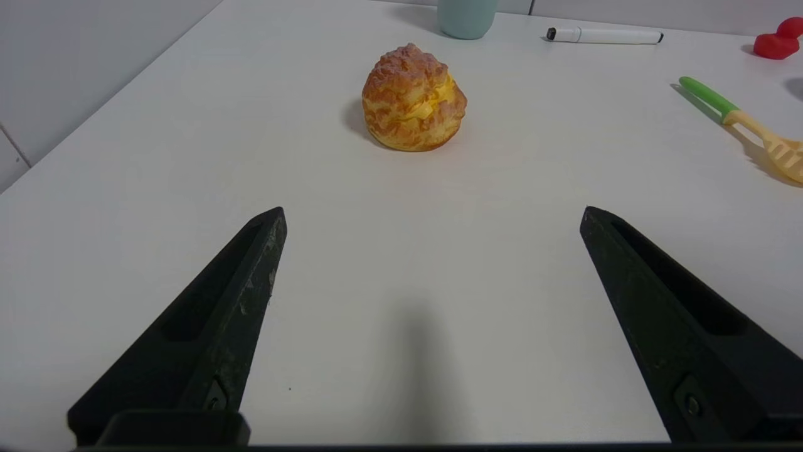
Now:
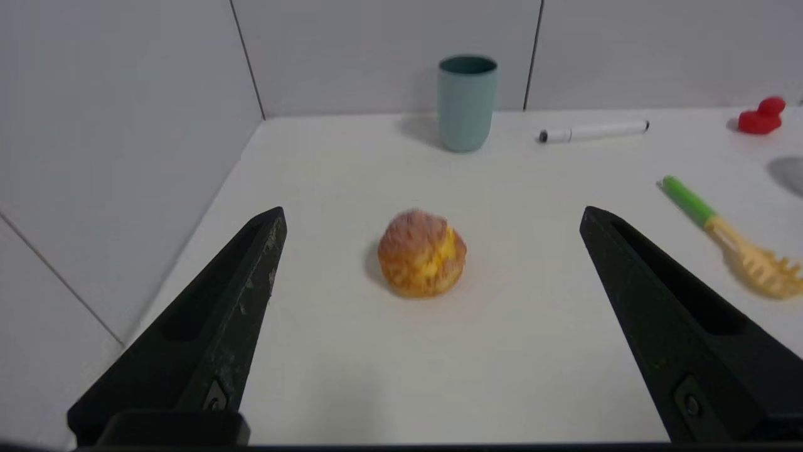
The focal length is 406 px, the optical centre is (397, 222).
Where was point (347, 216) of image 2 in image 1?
[328, 77]
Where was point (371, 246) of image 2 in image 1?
[352, 102]
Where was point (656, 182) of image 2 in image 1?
[671, 84]
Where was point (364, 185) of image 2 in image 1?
[350, 54]
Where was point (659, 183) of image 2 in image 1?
[674, 84]
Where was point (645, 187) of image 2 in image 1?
[659, 89]
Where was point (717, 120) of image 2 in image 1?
[732, 44]
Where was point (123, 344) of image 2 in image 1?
[33, 165]
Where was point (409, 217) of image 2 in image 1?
[404, 51]
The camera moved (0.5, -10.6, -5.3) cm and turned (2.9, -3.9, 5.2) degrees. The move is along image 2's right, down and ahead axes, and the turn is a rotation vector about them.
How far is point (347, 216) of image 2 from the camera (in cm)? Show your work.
Same point in image 1: (328, 77)
Lens distortion: small
Corrected for the turn = (328, 77) rotated by (-2.9, 3.9, -5.2) degrees = (345, 106)
Shift in y = 106 - 216 = -110 px
Pixels from centre = 106 - 222 = -116 px
Depth = (focal length * move down - pixels from centre * move ahead) / shift = (406 * (-10.6) - (-116) * (-5.3)) / (-110) = (-4303.6 - 614.8) / (-110) = -4918.4 / (-110) = 44.7 cm
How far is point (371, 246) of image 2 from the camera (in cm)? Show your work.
Same point in image 1: (352, 102)
Lens distortion: small
Corrected for the turn = (352, 102) rotated by (-2.9, 3.9, -5.2) degrees = (371, 128)
Shift in y = 128 - 246 = -118 px
Pixels from centre = 128 - 222 = -94 px
Depth = (focal length * move down - pixels from centre * move ahead) / shift = (406 * (-10.6) - (-94) * (-5.3)) / (-118) = (-4303.6 - 498.2) / (-118) = -4801.8 / (-118) = 40.7 cm
